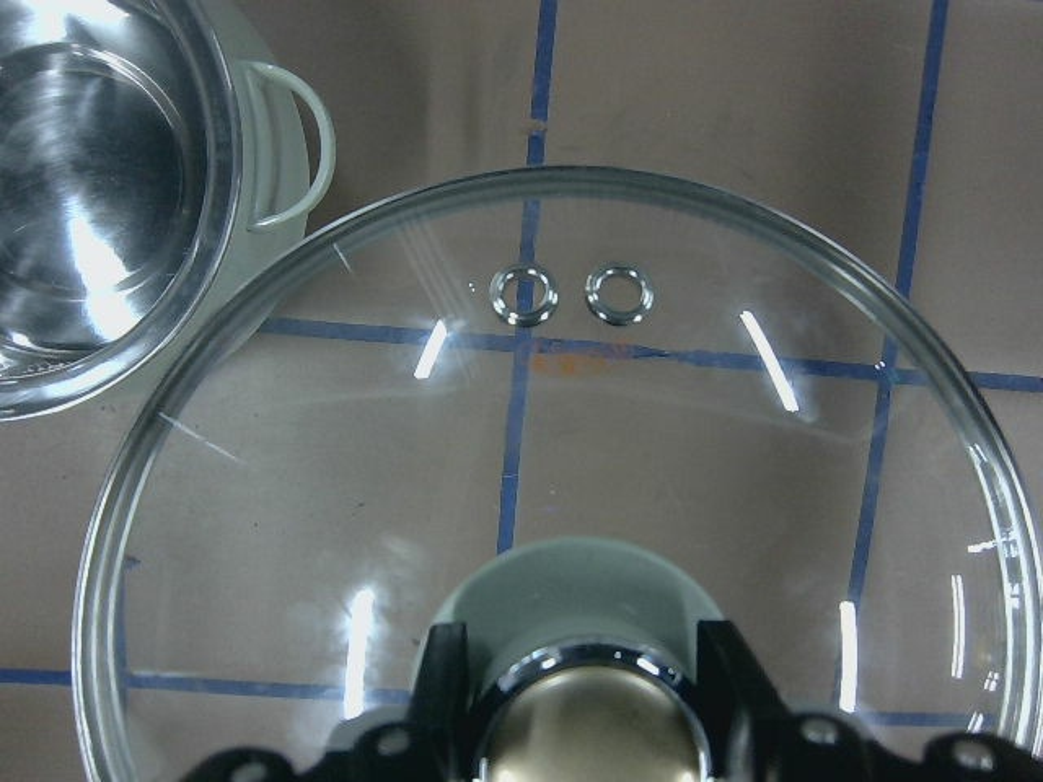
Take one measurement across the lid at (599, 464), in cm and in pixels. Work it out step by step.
Actual size ≈ 23.1 cm
Endpoints: (107, 481), (1008, 451)
Size in pixels = √((1008 - 107)² + (481 - 451)²) = 901 px
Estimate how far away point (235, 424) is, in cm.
46.6
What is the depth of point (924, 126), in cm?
46.0
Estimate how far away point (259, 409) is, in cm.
46.6
